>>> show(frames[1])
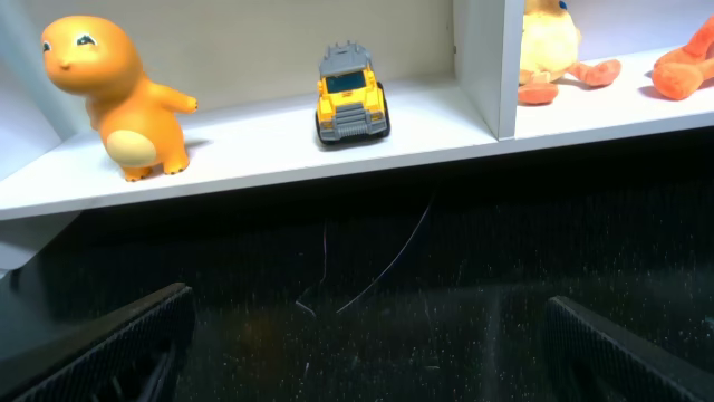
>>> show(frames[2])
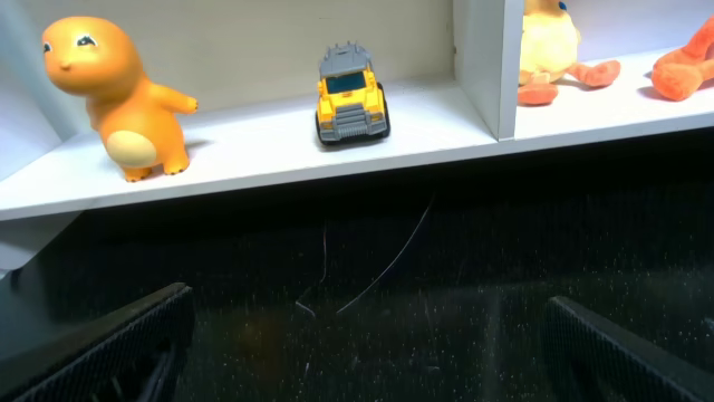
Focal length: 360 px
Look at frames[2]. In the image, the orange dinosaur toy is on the right.
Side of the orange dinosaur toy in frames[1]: left.
